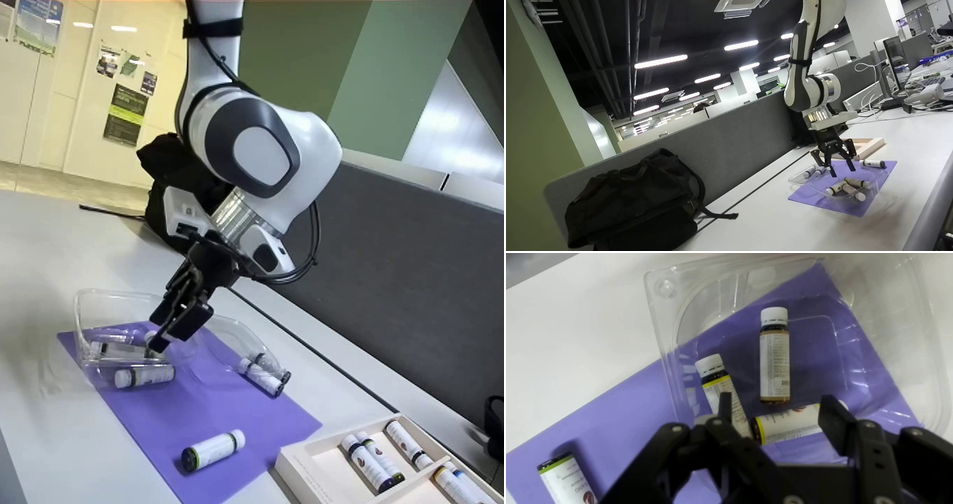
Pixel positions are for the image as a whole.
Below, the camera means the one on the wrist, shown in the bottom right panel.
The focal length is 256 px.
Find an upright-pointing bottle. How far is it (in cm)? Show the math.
Location: (774, 365)
Opposite edges: (774, 307), (775, 402)
Span in pixels = √((775 − 774)² + (402 − 307)²) = 95 px
Actual span ≈ 7.9 cm
Distance from the camera = focal length × actual span ÷ span in pixels = 256 × 7.9 ÷ 95 = 21.3 cm
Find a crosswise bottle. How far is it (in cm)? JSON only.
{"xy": [790, 423], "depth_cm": 20.3}
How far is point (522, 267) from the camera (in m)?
0.213
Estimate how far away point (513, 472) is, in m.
0.210
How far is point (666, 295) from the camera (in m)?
0.221
